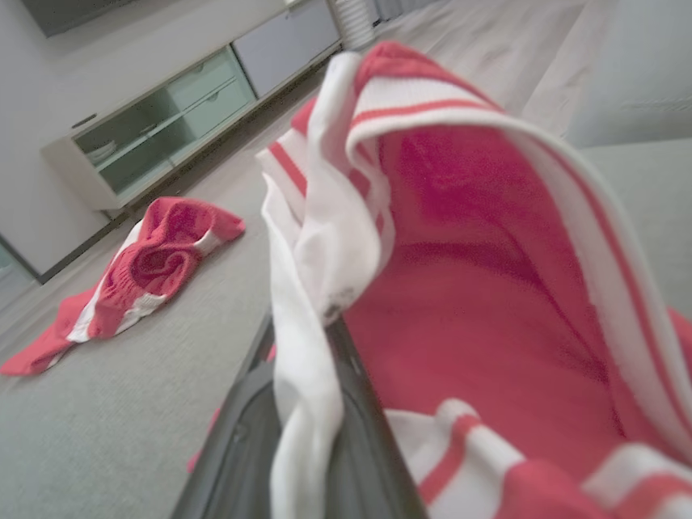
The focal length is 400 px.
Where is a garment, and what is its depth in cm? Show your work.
Position in the image: (187, 227)
Edges: (26, 375), (211, 204)
Apparent size = √((211 − 26)² + (375 − 204)²) = 252 px
Actual size ≈ 24.7 cm
Distance from the camera = focal length × actual size ÷ apparent size = 400 × 24.7 ÷ 252 = 39.2 cm
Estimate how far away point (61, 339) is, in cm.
38.7
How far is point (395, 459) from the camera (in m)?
0.06
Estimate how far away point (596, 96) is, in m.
0.41
